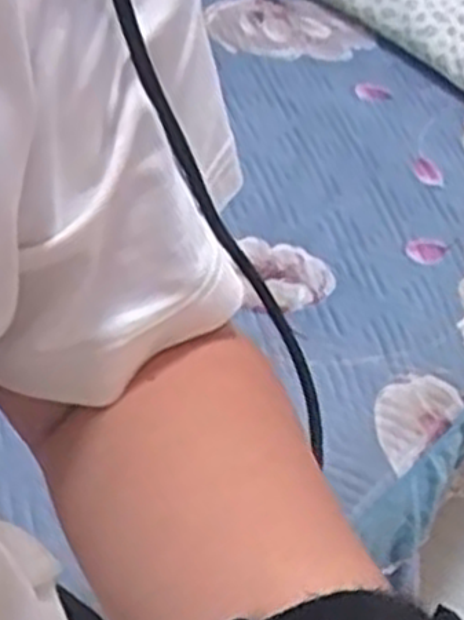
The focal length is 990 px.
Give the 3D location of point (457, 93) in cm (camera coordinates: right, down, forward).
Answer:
(22.3, -21.1, 101.1)

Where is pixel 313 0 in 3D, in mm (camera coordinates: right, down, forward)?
(86, -320, 1088)

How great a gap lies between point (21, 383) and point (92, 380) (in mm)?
28

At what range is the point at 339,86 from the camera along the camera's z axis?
1.006 metres

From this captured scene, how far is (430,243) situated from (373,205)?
62mm

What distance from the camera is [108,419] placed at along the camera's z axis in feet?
1.096

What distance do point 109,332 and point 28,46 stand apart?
0.340 feet

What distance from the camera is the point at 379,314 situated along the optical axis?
78.7 centimetres

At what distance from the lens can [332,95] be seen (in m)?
0.996

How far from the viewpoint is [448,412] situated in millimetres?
762

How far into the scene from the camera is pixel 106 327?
12.73 inches

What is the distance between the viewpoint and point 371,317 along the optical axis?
0.783m

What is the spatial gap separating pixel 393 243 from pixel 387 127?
16.8 cm

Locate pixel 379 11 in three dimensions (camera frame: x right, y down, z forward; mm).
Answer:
(150, -300, 1055)

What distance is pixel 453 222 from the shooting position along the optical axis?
883mm

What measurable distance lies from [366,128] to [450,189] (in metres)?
0.104

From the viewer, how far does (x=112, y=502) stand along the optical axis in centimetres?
31.9
